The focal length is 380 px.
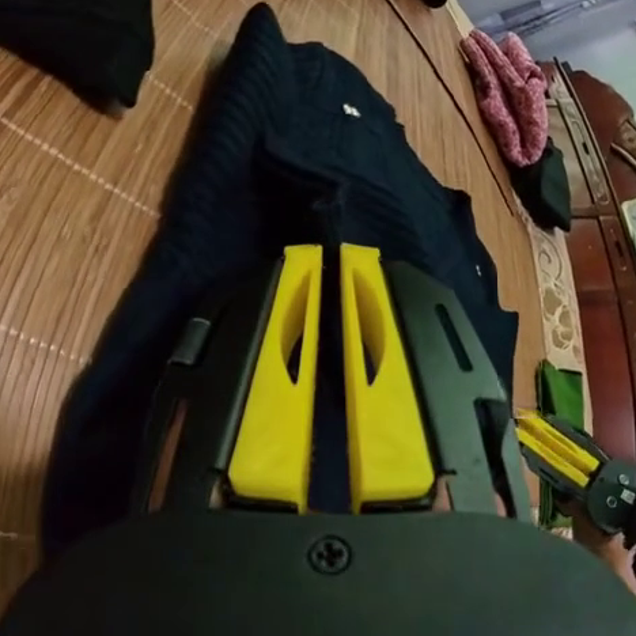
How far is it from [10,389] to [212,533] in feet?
0.287

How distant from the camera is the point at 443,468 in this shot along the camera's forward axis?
68 millimetres

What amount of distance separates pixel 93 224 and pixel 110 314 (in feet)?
0.109

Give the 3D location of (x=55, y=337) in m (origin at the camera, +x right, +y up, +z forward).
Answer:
(-0.085, -0.009, 0.109)

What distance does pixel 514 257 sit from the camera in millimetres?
736

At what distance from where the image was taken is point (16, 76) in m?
0.096

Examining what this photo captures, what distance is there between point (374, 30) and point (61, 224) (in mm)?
430

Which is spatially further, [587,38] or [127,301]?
[587,38]

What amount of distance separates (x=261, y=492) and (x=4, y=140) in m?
0.135

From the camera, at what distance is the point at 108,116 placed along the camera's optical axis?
0.128 meters

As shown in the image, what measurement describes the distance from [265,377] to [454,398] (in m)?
0.040

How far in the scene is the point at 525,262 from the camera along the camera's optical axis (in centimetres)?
83.7

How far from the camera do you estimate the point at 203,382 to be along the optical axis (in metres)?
0.081

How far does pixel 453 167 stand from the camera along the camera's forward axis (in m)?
0.492

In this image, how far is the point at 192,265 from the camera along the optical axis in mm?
141

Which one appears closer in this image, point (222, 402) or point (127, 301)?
point (222, 402)

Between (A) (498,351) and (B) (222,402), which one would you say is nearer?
(B) (222,402)

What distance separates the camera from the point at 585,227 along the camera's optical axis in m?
1.060

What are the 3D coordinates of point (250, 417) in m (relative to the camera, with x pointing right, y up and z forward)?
(-0.013, -0.020, 0.076)

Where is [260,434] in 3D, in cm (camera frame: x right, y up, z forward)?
(-1.1, -2.3, 7.4)

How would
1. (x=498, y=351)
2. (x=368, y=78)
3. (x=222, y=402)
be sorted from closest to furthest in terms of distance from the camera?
(x=222, y=402), (x=368, y=78), (x=498, y=351)

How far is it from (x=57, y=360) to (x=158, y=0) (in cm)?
18.5

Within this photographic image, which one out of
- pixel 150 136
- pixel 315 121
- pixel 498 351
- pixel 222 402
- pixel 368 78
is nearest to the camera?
pixel 222 402
